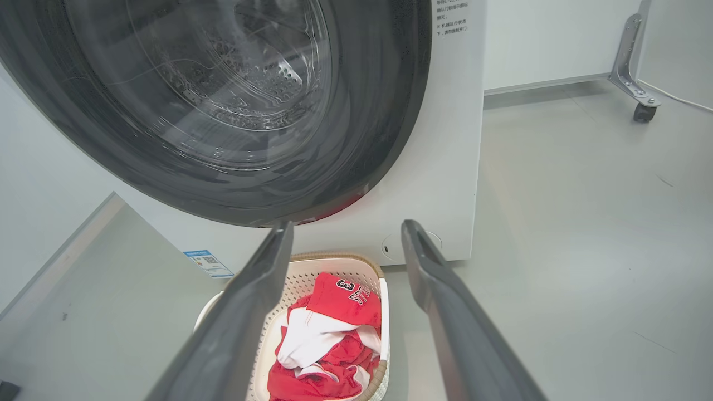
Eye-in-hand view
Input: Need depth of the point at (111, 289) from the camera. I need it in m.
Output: approximately 0.823 m
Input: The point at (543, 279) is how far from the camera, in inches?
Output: approximately 20.5 in
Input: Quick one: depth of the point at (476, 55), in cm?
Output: approximately 29.2 cm
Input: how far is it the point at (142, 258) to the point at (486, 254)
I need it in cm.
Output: approximately 102.6 cm
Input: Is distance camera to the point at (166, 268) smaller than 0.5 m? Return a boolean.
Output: false
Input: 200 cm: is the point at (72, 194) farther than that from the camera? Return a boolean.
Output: false
